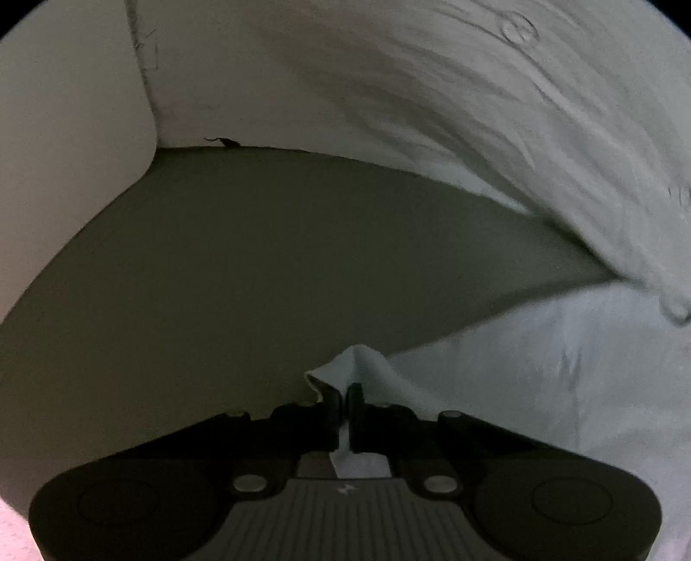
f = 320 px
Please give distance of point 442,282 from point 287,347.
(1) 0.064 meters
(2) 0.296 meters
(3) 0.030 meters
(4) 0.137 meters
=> (4)
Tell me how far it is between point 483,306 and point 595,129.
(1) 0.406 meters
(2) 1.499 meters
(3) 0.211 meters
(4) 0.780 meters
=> (3)
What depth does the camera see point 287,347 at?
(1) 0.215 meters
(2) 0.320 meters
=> (1)
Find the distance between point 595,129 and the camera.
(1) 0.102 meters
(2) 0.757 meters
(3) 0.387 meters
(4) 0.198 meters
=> (4)
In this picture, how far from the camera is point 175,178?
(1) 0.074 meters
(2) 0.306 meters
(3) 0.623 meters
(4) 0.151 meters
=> (2)
